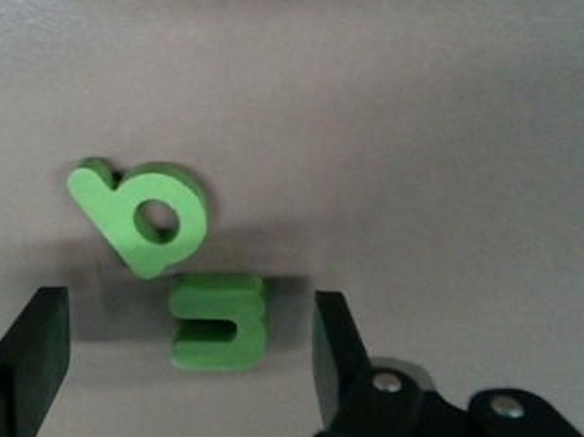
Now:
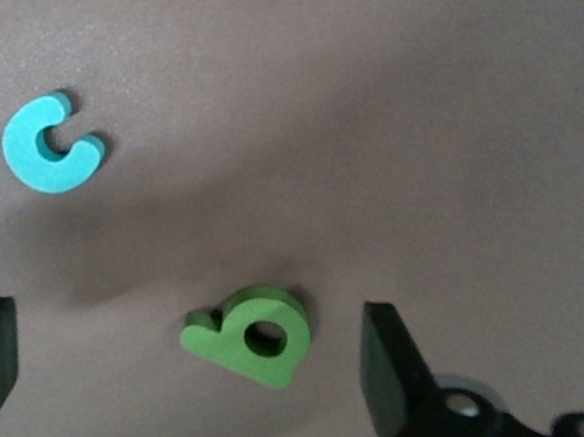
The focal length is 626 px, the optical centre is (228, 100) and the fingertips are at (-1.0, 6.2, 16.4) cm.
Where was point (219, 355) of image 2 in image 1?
[101, 216]
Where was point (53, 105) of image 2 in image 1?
out of view
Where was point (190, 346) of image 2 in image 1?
[75, 190]
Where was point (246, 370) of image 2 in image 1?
[124, 244]
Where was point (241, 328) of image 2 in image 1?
[136, 199]
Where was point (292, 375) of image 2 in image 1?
[166, 268]
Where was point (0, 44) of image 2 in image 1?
out of view
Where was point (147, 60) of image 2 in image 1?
out of view
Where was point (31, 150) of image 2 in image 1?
out of view
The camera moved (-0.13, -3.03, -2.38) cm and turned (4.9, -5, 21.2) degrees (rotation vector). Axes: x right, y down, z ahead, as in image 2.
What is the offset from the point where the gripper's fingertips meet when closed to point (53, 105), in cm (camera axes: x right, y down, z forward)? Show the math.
Same point in image 1: out of view, so can't triangulate
Estimated depth ≈ 15.9 cm
Right of the camera = (x - centre x) · depth / focal length = (53 - 228) · 15.9 / 626 = -4.4 cm
Down from the camera = (y - centre y) · depth / focal length = (105 - 100) · 15.9 / 626 = 0.1 cm
Offset = (right, down, depth) - fingertips = (-4.4, 0.1, 15.9) - (-1.0, 6.2, 16.4) = (-3.4, -6.1, -0.5) cm
Between the fingers? no
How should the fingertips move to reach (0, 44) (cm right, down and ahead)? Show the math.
Same point in image 1: out of view, so can't triangulate
Estimated depth ≈ 16.3 cm
Right of the camera = (x - centre x) · depth / focal length = (0 - 228) · 16.3 / 626 = -5.9 cm
Down from the camera = (y - centre y) · depth / focal length = (44 - 100) · 16.3 / 626 = -1.5 cm
Offset = (right, down, depth) - fingertips = (-5.9, -1.5, 16.3) - (-1.0, 6.2, 16.4) = (-4.9, -7.7, -0.1) cm
Between the fingers? no
